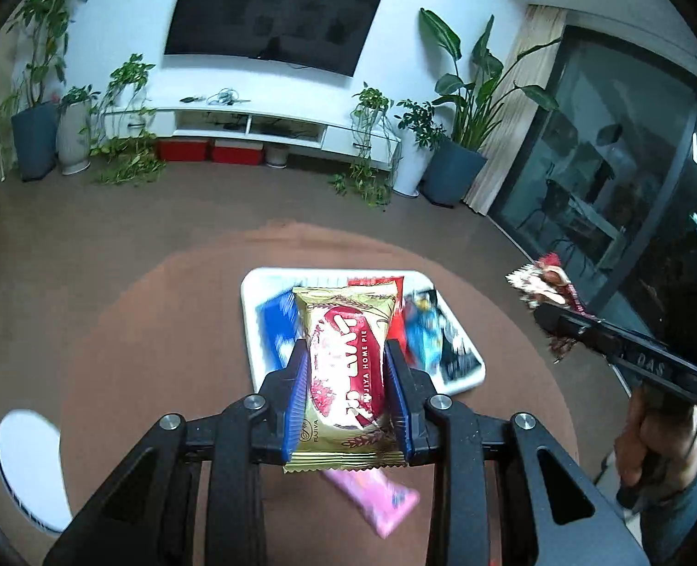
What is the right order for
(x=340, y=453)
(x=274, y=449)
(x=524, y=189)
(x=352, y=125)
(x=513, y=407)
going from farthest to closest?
(x=524, y=189), (x=352, y=125), (x=513, y=407), (x=340, y=453), (x=274, y=449)

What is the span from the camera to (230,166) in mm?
1721

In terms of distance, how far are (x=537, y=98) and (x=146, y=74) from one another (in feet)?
8.272

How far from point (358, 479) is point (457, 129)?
2395mm

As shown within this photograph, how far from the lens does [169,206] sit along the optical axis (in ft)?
4.106

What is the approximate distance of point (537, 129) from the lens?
6.753 feet

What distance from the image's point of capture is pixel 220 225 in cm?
127.6

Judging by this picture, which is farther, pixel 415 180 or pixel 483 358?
pixel 415 180

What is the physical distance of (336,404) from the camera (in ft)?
0.336

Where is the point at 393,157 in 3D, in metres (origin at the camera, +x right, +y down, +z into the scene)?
(0.337, -0.941, 1.997)

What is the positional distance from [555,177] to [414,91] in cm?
166.0

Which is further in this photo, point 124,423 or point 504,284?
point 504,284

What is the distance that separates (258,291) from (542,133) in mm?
3107

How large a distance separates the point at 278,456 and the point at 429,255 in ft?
5.503

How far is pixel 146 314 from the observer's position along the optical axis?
0.915 ft

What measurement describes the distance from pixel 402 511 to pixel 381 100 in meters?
2.073

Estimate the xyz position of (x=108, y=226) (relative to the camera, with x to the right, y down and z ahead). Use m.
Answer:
(-1.162, -0.265, 1.009)

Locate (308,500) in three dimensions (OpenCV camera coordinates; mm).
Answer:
(-35, 194, 200)

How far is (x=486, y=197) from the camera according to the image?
2419mm

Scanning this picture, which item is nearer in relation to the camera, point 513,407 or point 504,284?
point 513,407

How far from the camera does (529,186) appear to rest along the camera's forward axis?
2380mm

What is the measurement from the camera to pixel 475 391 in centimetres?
35.1

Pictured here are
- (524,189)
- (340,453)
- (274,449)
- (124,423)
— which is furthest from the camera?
(524,189)
